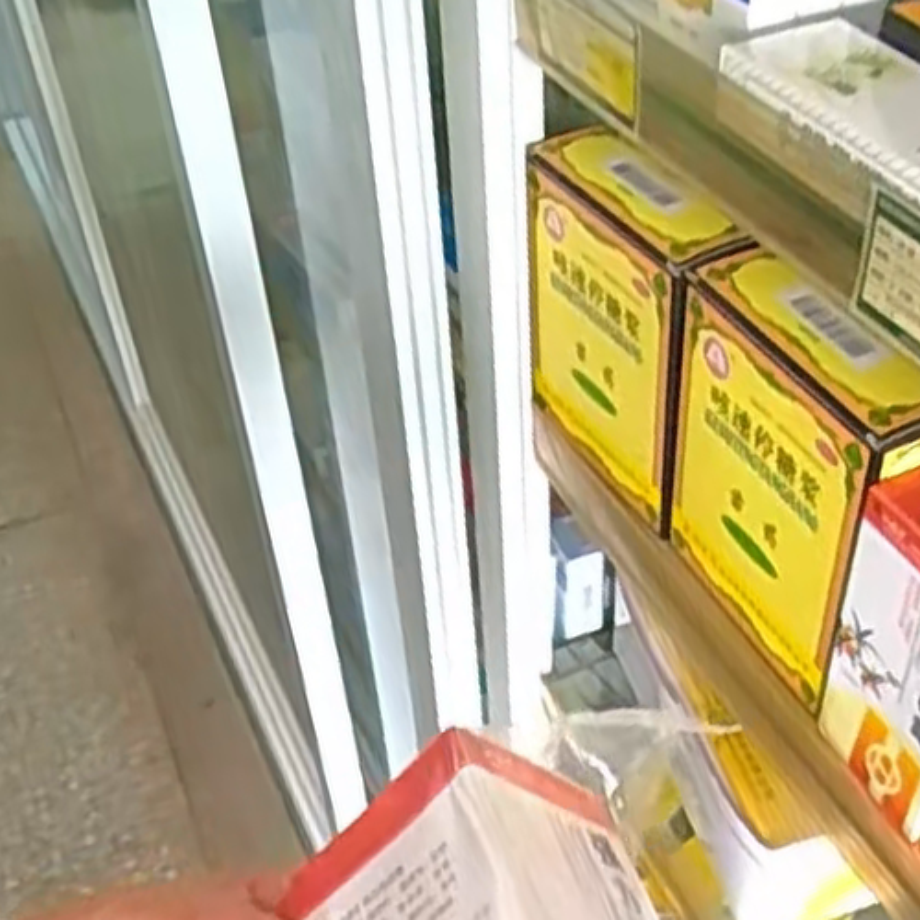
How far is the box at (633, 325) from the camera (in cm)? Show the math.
Edges: (641, 154), (641, 512)
Physical size ≈ 15.5 cm
Apparent size = 512 − 154 = 358 px
Focal length ≈ 1230 px
Distance = focal length × physical size ÷ apparent size = 1230 × 15.5 ÷ 358 = 53.3 cm
